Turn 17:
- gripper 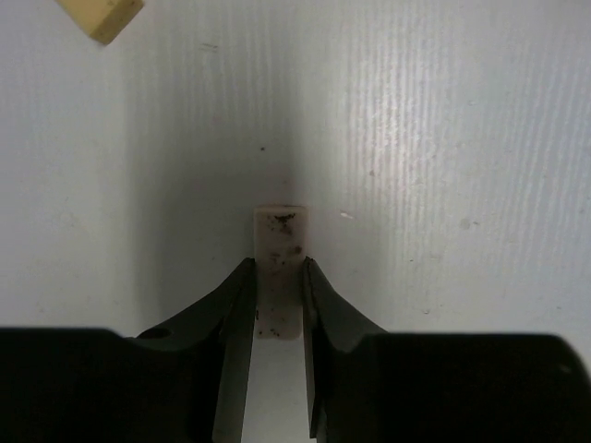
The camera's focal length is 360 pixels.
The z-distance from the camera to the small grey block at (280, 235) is 13.9cm.
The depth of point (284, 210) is 13.8cm.
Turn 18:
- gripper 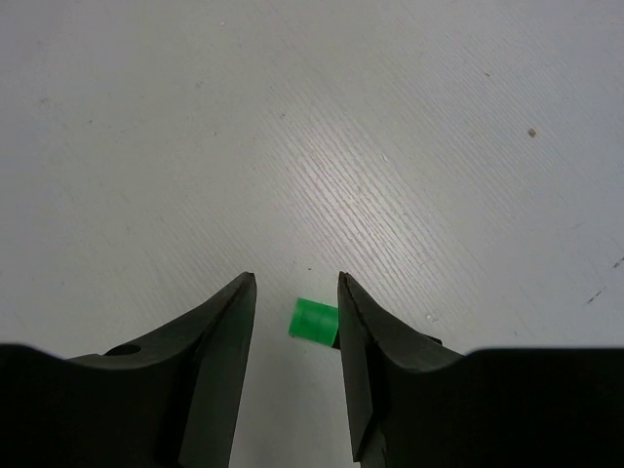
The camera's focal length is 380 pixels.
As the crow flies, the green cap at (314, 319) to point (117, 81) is 23.9cm.
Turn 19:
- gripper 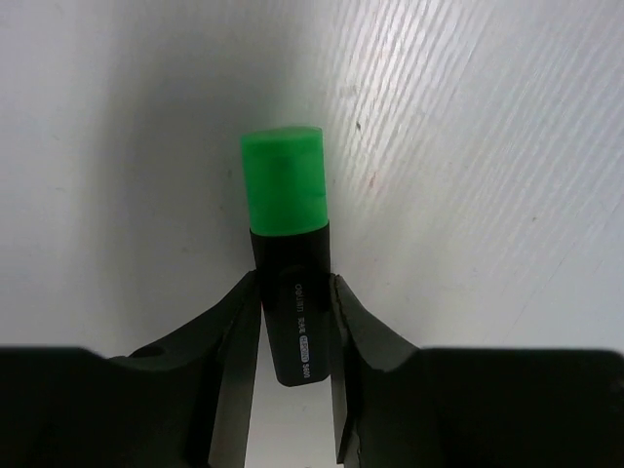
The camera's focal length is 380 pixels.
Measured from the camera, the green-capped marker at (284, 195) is 12.3cm away.
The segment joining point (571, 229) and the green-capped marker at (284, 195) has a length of 11.8cm.
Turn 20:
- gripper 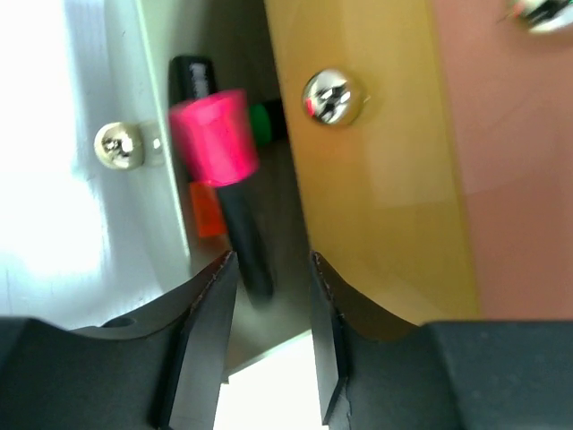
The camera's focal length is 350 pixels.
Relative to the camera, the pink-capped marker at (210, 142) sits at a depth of 14.2cm.
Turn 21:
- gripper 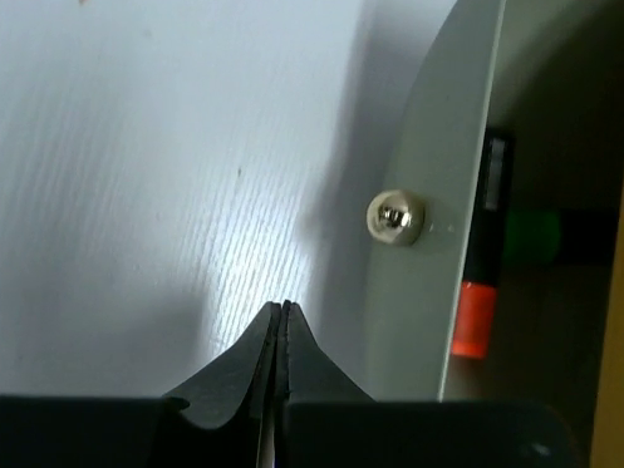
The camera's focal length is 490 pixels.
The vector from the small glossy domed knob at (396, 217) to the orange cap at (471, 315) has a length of 6.2cm.
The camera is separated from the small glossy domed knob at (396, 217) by 18.8cm.
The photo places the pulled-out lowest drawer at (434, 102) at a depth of 19.9cm.
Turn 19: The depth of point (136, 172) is 13.9cm.
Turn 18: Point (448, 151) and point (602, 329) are 16.7cm apart.
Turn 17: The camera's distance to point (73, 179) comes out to 14.9cm.
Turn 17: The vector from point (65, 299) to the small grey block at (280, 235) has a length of 10.6cm.
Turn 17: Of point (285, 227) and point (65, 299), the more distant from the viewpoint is point (65, 299).
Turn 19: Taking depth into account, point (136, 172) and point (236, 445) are 9.9cm apart.
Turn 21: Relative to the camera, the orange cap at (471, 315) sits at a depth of 21.4cm.
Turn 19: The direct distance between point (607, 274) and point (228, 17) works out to 18.1cm.
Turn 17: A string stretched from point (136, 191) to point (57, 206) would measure 3.6cm.
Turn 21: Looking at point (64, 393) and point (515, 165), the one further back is point (515, 165).
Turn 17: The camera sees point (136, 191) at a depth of 14.9cm.
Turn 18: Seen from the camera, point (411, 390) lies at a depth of 4.6cm.
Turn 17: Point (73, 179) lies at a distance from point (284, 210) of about 9.0cm.
